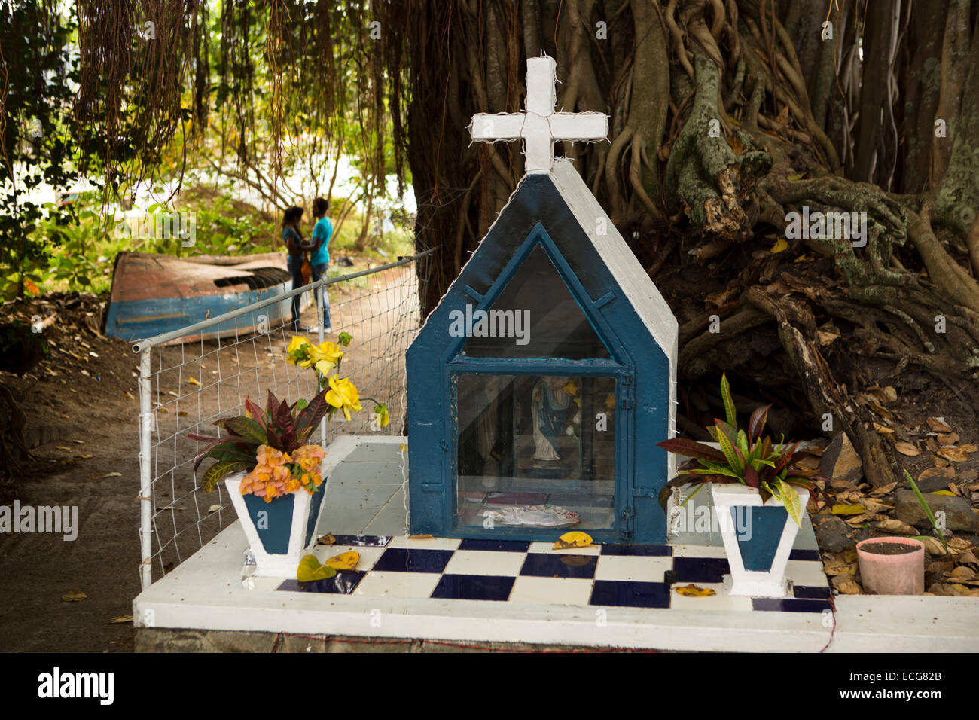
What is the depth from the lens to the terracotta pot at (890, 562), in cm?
354.7
